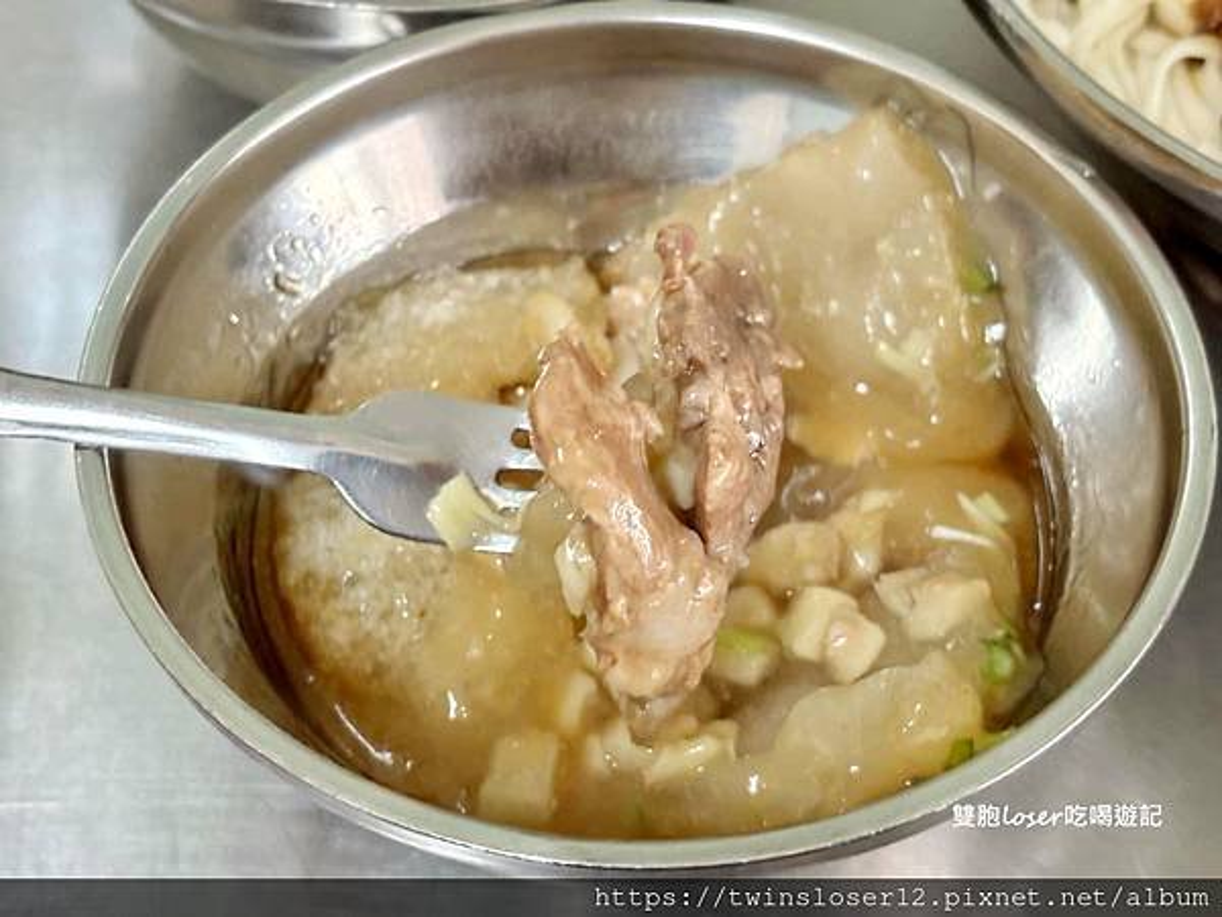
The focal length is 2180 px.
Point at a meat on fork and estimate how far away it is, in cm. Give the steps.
Location: (624, 492)
Edges: (632, 695), (693, 235)
Apparent span = sqrt((693 - 632)^2 + (695 - 235)^2) = 464 px
Physical span ≈ 6.0 cm
Distance = focal length * physical span / apparent span = 2180 * 6.0 / 464 = 28.2 cm
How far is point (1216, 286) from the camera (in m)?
0.358
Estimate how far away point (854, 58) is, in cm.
32.8
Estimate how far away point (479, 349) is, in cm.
32.9
